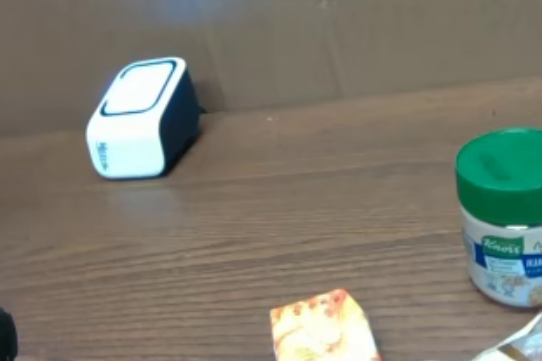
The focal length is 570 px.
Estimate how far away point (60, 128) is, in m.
0.800
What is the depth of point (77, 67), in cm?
74.2
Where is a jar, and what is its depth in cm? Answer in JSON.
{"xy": [520, 189], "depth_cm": 28.9}
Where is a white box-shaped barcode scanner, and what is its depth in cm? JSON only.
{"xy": [143, 126], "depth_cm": 56.6}
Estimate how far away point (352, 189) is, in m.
0.480
